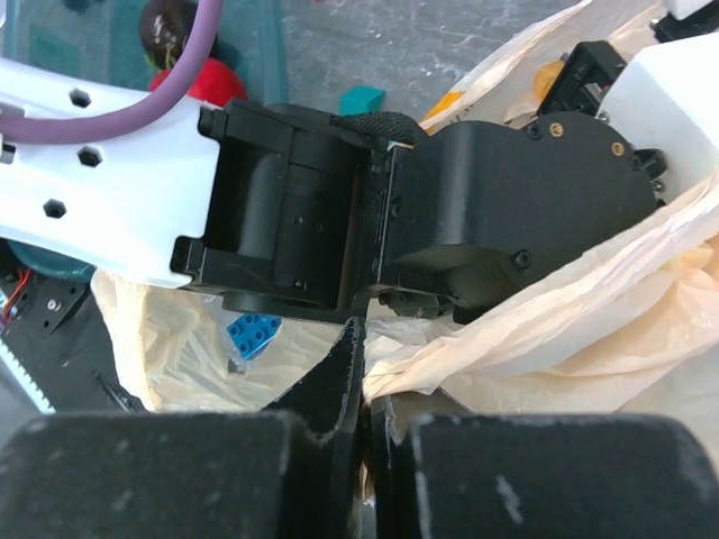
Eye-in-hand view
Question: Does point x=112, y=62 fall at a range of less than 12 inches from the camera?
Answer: No

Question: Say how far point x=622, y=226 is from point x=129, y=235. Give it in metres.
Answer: ~0.143 metres

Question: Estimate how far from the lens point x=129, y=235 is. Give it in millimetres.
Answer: ~146 millimetres

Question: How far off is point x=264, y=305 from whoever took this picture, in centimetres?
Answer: ~17.1 centimetres

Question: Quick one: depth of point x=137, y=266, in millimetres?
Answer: ~148 millimetres

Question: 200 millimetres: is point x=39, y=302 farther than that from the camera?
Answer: Yes

